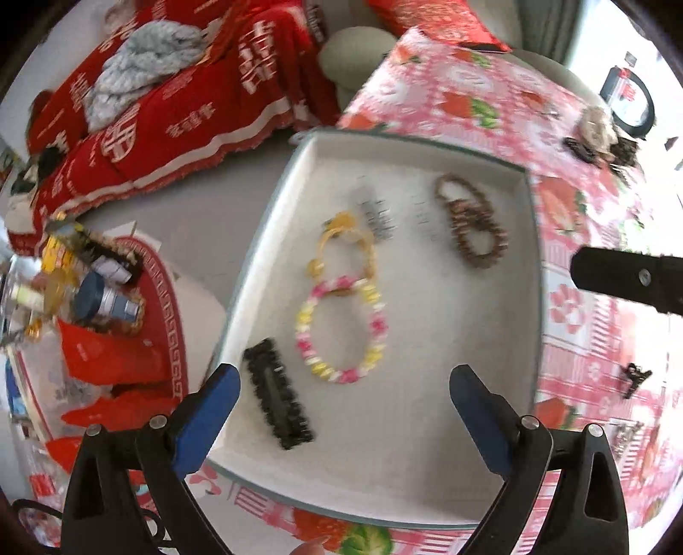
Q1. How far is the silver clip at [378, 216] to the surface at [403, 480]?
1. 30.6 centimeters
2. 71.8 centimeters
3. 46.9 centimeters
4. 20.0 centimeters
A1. 4. 20.0 centimeters

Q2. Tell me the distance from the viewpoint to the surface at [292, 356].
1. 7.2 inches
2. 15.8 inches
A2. 1. 7.2 inches

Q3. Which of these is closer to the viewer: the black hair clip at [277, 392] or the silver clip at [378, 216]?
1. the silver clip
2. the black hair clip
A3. 2. the black hair clip

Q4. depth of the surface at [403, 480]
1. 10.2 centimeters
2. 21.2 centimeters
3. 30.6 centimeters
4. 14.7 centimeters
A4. 4. 14.7 centimeters

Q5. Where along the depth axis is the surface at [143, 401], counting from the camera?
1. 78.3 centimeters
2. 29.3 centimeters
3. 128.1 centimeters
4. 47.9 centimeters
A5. 2. 29.3 centimeters

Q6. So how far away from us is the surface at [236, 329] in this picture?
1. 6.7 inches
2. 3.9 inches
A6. 1. 6.7 inches

